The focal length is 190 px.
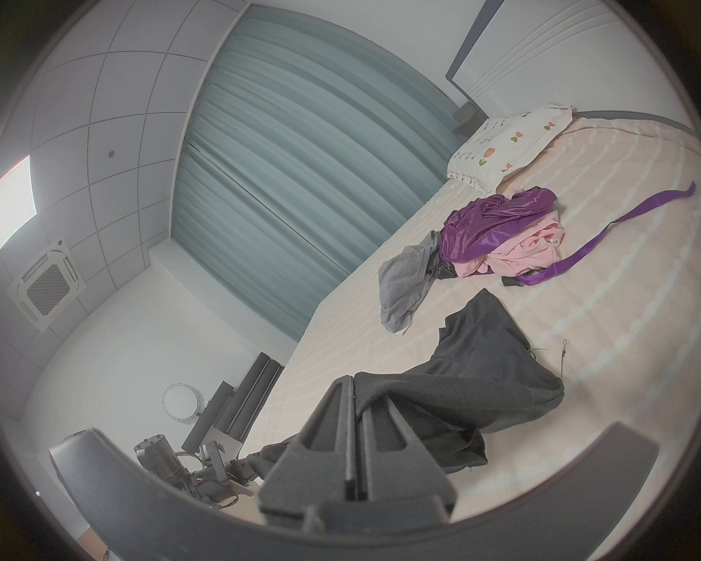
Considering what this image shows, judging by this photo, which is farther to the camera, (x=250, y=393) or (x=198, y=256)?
(x=198, y=256)

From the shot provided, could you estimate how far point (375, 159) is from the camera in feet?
4.244

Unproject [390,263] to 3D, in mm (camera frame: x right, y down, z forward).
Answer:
(118, -51, 546)

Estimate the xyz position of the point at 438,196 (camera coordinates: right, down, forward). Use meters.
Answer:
(0.512, -0.485, 0.973)

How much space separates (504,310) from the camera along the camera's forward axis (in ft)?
0.820

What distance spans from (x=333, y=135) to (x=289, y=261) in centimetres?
132.4

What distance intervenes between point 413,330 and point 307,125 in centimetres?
165.4

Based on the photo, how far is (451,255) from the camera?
40.3 cm

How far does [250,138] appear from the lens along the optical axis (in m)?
1.356

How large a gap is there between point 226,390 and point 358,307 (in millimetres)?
2230

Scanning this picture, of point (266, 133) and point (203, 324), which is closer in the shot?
point (266, 133)

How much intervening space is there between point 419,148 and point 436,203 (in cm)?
65.0

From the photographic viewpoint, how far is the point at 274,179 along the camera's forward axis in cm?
155.1

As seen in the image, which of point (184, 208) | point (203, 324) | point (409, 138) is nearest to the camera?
point (409, 138)

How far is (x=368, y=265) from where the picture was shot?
1285mm

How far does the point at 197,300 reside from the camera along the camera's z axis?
224.1 cm

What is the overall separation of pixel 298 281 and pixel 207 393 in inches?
80.27

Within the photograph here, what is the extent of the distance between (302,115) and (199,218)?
1.860m

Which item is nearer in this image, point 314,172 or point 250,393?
point 314,172

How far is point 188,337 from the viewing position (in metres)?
2.170

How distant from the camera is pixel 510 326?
226 millimetres

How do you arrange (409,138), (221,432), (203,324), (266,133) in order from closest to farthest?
(409,138)
(266,133)
(221,432)
(203,324)

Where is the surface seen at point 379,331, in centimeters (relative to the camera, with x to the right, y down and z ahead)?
(9.4, 15.9, 58.4)
